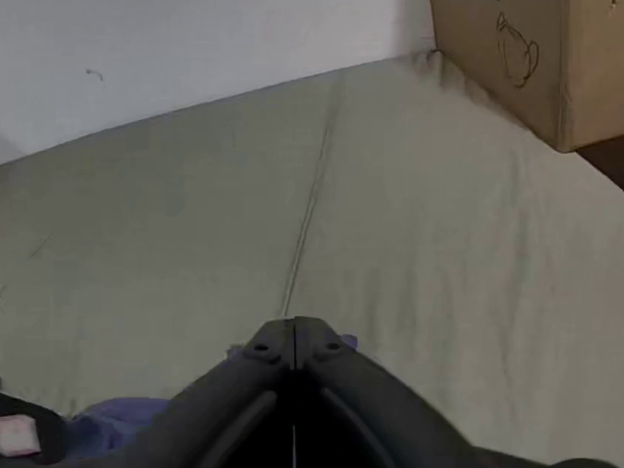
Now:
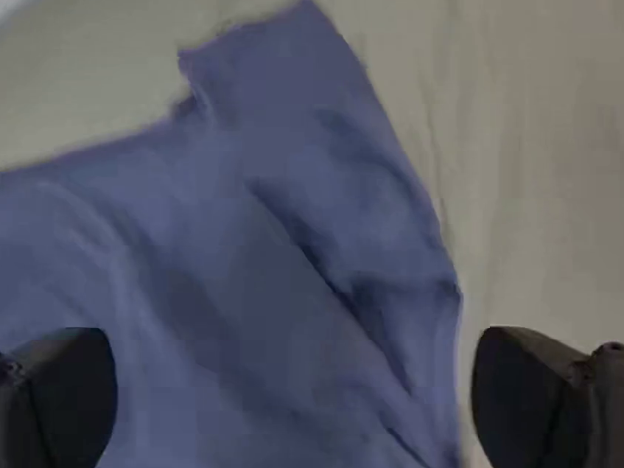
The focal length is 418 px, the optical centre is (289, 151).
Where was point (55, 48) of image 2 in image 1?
[122, 205]
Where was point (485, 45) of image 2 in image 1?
[550, 286]
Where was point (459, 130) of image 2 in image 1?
[530, 364]
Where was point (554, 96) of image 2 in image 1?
[606, 333]
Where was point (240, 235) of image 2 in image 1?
hidden
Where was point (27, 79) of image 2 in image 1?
[88, 228]
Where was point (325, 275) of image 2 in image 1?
out of view
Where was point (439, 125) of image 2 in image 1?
[514, 360]
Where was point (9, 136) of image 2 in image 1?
[66, 283]
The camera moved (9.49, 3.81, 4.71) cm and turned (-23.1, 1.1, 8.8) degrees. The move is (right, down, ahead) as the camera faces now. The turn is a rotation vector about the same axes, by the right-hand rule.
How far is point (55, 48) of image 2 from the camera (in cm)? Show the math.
Match in image 1: (122, 205)
Lens distortion: too large to triangulate
Estimated depth ≈ 66.2 cm
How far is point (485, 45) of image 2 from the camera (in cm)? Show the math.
Match in image 1: (550, 286)
Lens distortion: too large to triangulate
Estimated depth ≈ 33.8 cm
